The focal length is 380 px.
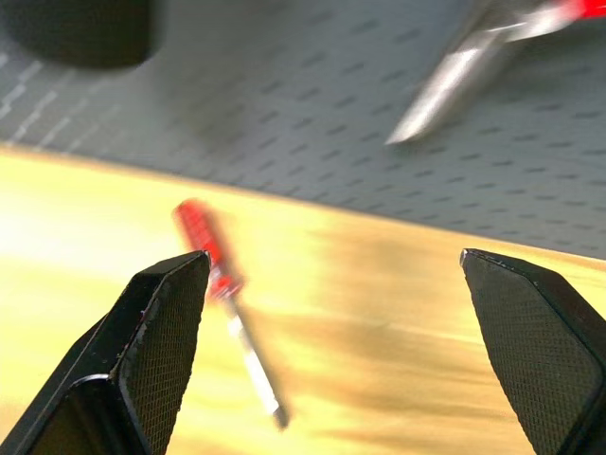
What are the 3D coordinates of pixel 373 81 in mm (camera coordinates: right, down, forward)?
(40, -82, 207)

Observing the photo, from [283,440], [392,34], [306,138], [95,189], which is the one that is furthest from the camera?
[95,189]

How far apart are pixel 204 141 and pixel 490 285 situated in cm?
23.6

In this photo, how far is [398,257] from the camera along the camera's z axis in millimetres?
309

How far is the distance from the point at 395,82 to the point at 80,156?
0.884 feet

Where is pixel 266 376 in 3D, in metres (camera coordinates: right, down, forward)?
(-0.022, 0.095, 0.239)

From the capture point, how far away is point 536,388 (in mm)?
72

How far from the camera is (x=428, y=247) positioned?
31.8 cm

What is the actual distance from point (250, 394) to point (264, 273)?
86 millimetres

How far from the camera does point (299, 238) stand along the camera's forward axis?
12.00 inches

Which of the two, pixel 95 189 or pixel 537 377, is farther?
pixel 95 189

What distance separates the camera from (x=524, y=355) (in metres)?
0.08

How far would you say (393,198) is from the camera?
0.30 meters

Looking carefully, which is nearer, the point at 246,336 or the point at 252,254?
the point at 246,336

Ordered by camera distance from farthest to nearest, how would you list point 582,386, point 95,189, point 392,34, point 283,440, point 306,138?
point 95,189, point 306,138, point 283,440, point 392,34, point 582,386

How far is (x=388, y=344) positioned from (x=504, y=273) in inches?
7.67

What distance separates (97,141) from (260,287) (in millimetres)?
180

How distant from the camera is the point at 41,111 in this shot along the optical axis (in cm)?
27.9

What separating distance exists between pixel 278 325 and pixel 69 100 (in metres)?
0.22

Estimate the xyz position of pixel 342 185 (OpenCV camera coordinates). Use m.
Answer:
(0.033, -0.035, 0.297)

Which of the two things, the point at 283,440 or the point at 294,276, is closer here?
the point at 283,440

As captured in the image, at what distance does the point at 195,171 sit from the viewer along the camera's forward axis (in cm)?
31.3

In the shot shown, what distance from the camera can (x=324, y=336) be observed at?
0.26m
